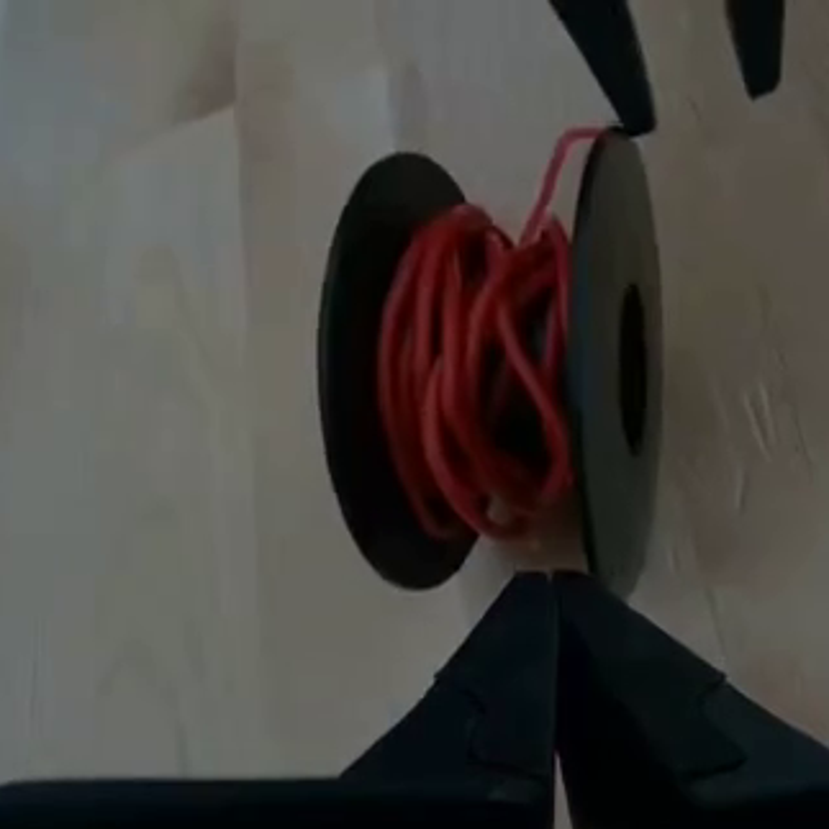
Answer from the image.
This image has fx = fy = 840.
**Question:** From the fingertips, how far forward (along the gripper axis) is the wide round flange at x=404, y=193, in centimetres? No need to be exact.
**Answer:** 3

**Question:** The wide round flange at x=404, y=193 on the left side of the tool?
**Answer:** yes

